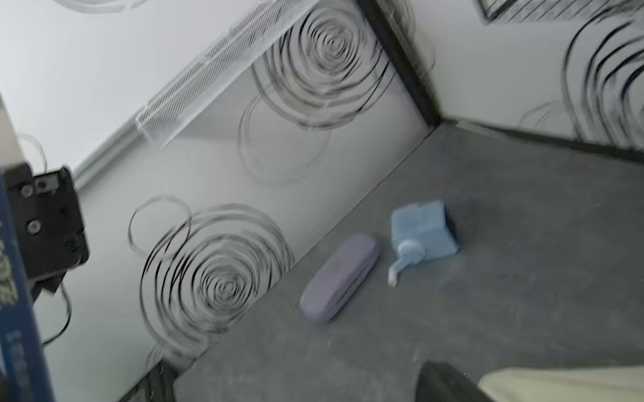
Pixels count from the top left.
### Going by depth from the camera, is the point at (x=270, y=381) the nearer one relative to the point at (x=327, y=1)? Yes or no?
yes

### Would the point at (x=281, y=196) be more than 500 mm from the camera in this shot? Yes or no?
yes

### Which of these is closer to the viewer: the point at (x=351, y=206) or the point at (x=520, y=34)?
The point at (x=520, y=34) sits closer.

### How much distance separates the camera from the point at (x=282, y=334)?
It's roughly 741 mm from the lens.

